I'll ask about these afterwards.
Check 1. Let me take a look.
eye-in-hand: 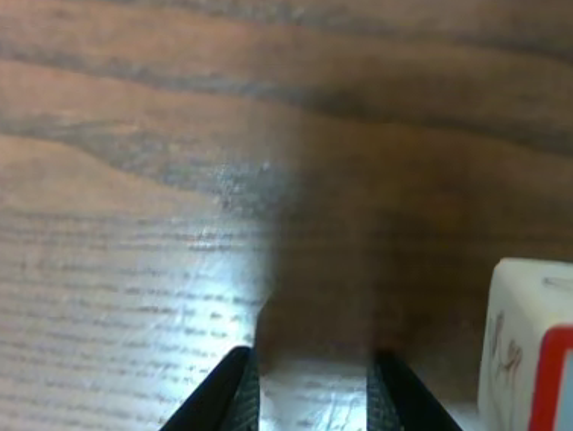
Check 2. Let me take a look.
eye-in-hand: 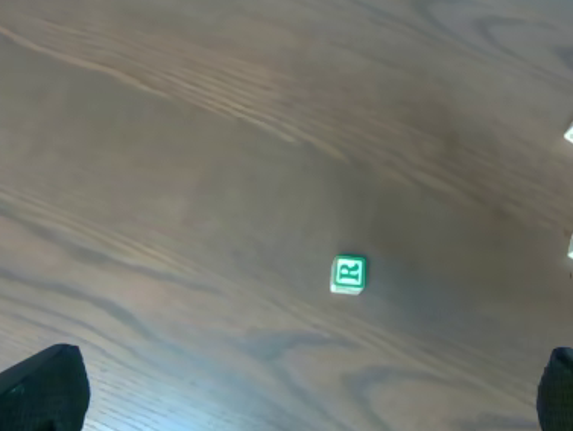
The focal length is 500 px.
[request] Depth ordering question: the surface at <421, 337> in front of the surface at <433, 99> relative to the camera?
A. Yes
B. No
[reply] A
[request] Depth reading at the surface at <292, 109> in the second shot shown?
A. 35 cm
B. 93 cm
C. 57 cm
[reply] C
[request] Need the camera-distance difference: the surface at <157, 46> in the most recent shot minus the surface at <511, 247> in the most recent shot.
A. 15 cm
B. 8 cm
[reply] B
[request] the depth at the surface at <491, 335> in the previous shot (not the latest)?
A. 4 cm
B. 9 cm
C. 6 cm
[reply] B
